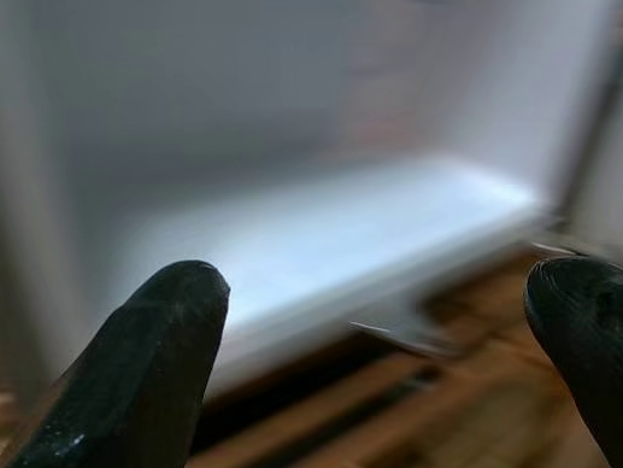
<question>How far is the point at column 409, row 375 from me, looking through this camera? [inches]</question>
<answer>~11.5 inches</answer>
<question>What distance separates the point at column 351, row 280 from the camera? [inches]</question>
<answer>~11.8 inches</answer>
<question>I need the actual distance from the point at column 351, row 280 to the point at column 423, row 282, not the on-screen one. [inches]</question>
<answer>~2.6 inches</answer>
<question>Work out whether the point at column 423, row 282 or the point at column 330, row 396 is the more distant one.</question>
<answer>the point at column 423, row 282</answer>
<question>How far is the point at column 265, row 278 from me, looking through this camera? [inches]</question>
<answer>~11.6 inches</answer>
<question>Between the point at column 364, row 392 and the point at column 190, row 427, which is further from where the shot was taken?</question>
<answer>the point at column 364, row 392</answer>
